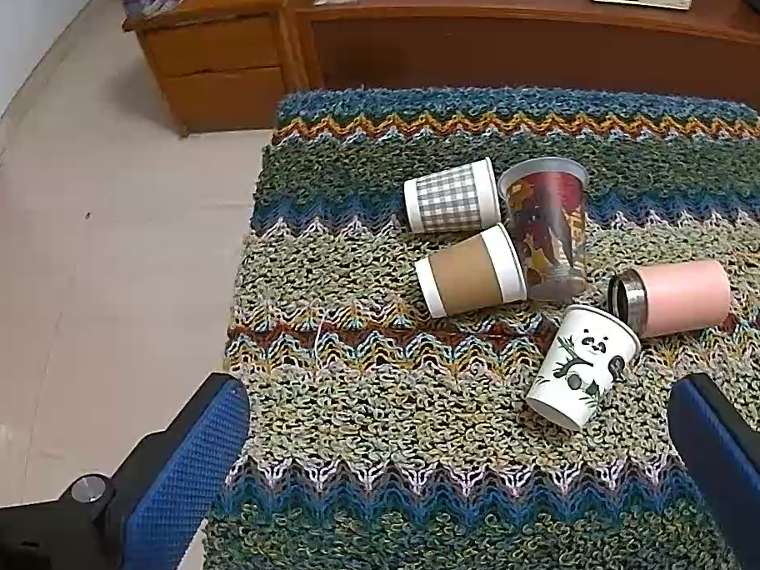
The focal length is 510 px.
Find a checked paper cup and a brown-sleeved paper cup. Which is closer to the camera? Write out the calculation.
Checked paper cup: at (449, 196), depth ≈ 47.0 cm
Brown-sleeved paper cup: at (469, 270), depth ≈ 42.2 cm
Comparison: 42.2 < 47.0
Closer to the camera: brown-sleeved paper cup
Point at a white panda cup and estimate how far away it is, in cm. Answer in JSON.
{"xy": [580, 365], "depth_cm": 37.3}
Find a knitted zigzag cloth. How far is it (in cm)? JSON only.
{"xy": [452, 509], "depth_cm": 36.6}
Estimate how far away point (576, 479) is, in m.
0.379
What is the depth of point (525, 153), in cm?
57.2
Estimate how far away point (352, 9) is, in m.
1.281
